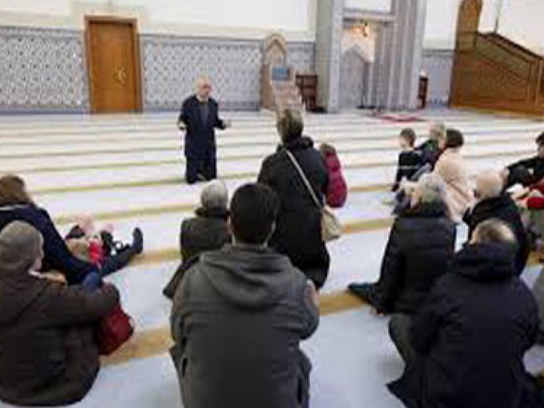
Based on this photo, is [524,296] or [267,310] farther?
[524,296]

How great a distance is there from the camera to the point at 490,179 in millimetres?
2925

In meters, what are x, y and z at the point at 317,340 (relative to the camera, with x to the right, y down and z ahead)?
(0.22, 0.67, 2.69)

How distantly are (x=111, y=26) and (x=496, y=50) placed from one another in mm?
9885

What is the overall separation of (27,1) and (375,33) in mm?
8746

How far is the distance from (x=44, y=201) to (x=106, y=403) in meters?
3.21

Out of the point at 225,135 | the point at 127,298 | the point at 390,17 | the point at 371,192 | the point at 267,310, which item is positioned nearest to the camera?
the point at 267,310

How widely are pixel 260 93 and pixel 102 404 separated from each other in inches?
462

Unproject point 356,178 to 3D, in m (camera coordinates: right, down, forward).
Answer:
(0.96, -0.29, 6.18)

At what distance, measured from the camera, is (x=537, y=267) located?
364cm

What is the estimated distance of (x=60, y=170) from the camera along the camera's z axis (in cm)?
615

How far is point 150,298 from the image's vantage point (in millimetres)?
3069

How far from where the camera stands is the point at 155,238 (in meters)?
4.06

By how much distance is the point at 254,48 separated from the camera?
1302 cm

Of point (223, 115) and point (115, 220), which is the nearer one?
point (115, 220)

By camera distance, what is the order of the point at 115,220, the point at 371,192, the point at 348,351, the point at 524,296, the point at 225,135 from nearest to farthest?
the point at 524,296, the point at 348,351, the point at 115,220, the point at 371,192, the point at 225,135

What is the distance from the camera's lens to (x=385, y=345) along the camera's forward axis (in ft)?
8.70

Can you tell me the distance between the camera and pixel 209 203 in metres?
2.92

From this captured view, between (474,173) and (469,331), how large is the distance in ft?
16.9

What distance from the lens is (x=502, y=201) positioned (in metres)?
2.96

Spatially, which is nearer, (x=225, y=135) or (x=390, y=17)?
(x=225, y=135)

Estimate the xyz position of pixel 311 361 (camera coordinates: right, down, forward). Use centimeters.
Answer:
(18, 72, 249)

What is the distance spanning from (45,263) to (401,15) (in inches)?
528
